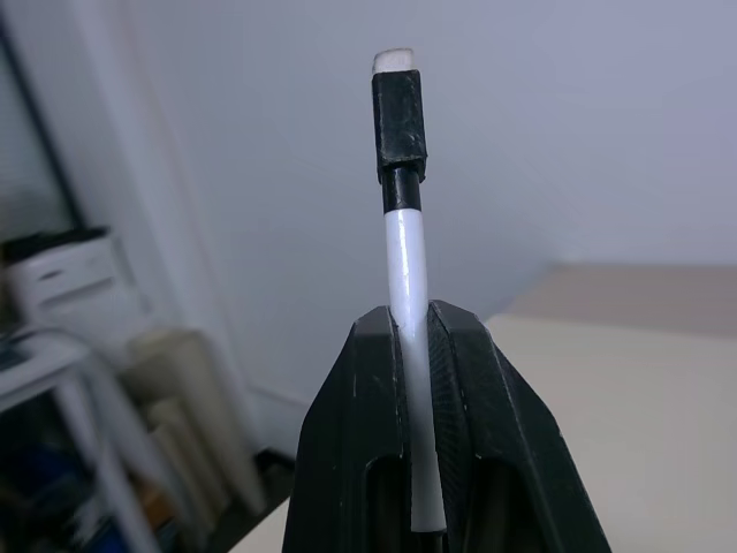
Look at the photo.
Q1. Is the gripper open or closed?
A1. The gripper is closed around an object.

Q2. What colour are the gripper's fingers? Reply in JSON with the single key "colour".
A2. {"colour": "black"}

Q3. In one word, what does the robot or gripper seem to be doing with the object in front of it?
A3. Holding

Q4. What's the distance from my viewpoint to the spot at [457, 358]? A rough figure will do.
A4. 7cm.

